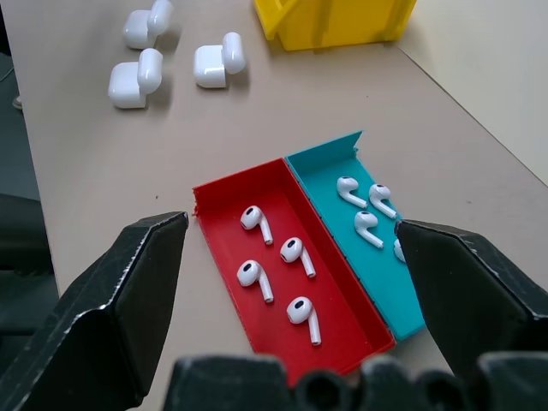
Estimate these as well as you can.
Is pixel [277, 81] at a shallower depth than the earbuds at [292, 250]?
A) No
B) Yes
A) No
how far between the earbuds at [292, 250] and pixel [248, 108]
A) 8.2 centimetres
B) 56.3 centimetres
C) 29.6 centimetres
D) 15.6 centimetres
D) 15.6 centimetres
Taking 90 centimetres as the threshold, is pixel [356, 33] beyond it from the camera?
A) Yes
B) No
B) No
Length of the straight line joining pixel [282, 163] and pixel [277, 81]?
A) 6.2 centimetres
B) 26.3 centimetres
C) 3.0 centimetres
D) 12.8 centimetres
D) 12.8 centimetres
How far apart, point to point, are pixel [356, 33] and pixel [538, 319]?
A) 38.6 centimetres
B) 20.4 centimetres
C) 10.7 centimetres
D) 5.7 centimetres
A) 38.6 centimetres
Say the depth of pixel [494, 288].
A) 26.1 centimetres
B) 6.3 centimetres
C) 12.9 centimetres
B) 6.3 centimetres
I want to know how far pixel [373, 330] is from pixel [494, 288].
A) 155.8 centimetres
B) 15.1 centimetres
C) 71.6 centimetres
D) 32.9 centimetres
B) 15.1 centimetres
